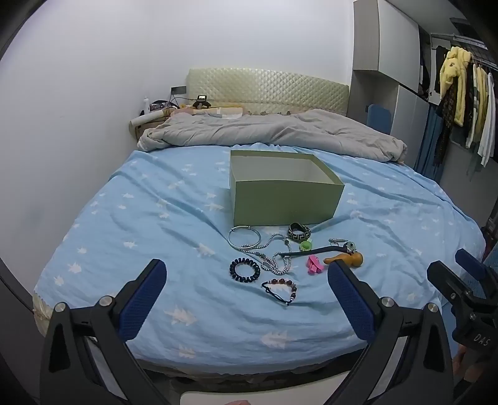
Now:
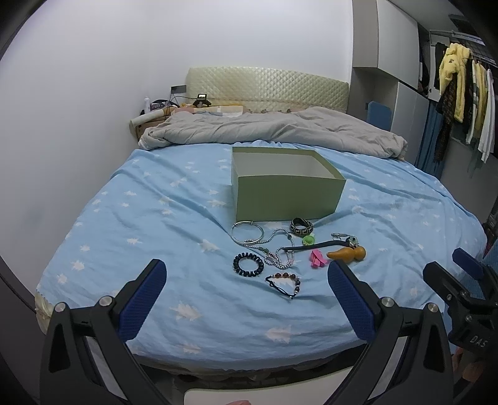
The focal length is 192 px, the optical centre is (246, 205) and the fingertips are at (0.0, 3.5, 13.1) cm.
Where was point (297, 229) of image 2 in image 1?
[294, 234]
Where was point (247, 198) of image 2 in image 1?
[245, 202]
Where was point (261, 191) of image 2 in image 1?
[259, 196]
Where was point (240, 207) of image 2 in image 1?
[237, 212]
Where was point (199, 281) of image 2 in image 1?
[194, 286]
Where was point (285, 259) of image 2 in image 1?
[282, 265]
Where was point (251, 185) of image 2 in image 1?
[248, 190]
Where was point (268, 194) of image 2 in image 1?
[266, 199]
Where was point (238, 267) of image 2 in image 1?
[235, 272]
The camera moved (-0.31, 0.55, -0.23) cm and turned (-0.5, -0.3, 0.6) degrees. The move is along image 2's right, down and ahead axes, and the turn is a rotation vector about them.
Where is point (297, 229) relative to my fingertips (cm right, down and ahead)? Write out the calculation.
Match in image 1: (294, 234)
Lens distortion: small
Corrected for the turn = (294, 234) rotated by (0.5, 0.3, -0.6) degrees = (295, 232)
Shift in y = 232 − 229 = 3 px, too small to triangulate
Depth by eye ≈ 37.1 cm
Right of the camera ≈ 10.2 cm
Down from the camera ≈ 4.8 cm
From the fingertips = (right, down, depth) − fingertips = (10.2, 4.8, 37.1) − (0.0, 3.5, 13.1) = (10.2, 1.3, 24.0) cm
Between the fingers? no
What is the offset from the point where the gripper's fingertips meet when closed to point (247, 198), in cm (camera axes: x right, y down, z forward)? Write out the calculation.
Match in image 1: (245, 202)
Lens distortion: small
Corrected for the turn = (245, 202) rotated by (0.5, 0.3, -0.6) degrees = (246, 200)
Shift in y = 200 − 198 = 2 px, too small to triangulate
Depth by eye ≈ 37.3 cm
Right of the camera = (x − centre x) × depth / focal length = (247 − 246) × 37.3 / 192 = 0.2 cm
Down from the camera = (y − centre y) × depth / focal length = (198 − 205) × 37.3 / 192 = -1.4 cm
From the fingertips = (right, down, depth) − fingertips = (0.2, -1.4, 37.3) − (0.0, 3.5, 13.1) = (0.2, -4.9, 24.2) cm
Between the fingers? no
